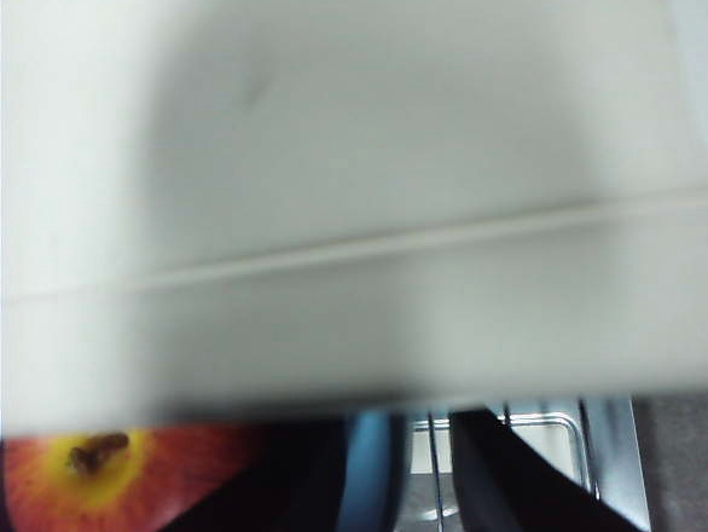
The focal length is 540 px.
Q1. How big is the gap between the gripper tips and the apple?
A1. Approximately 0.066m.

